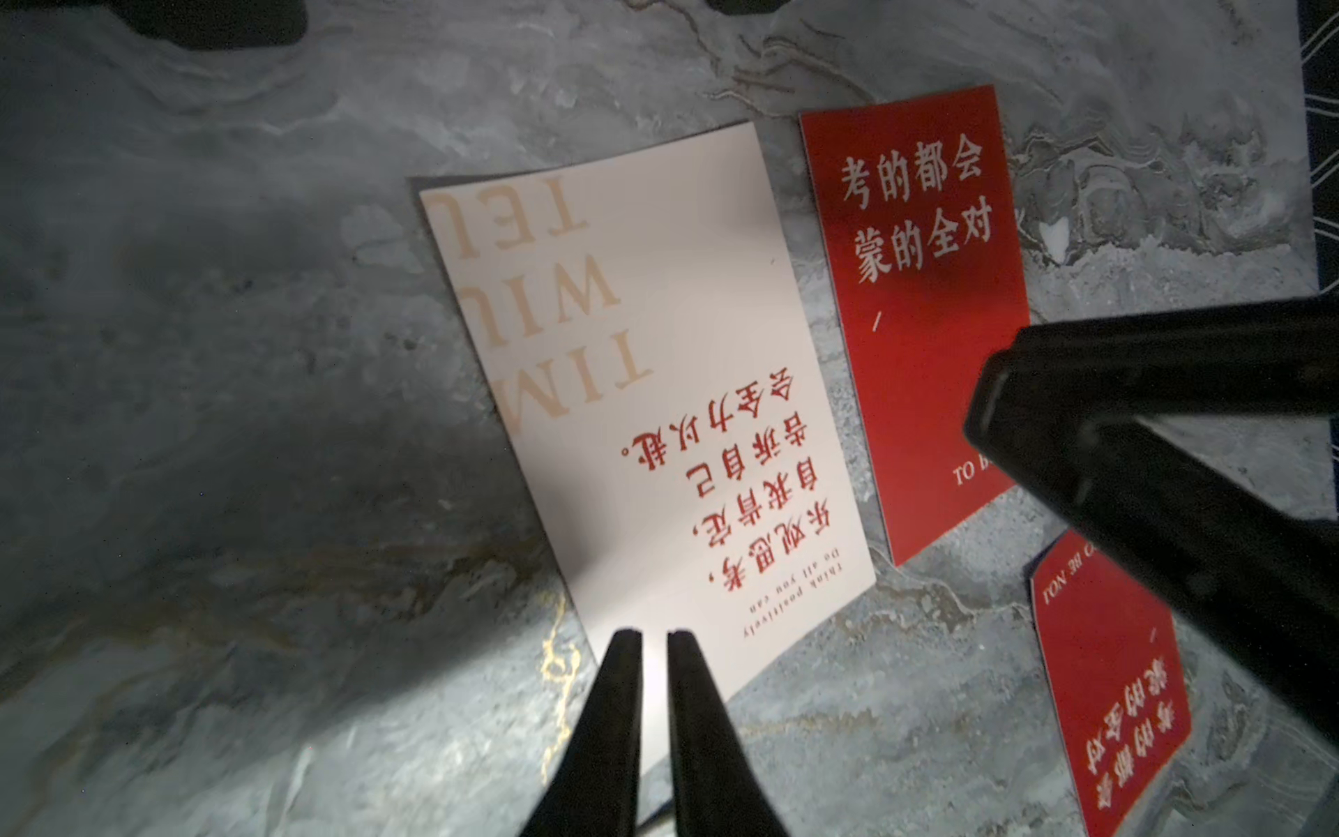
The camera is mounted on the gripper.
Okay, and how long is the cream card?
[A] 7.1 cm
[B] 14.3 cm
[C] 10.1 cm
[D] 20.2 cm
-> B
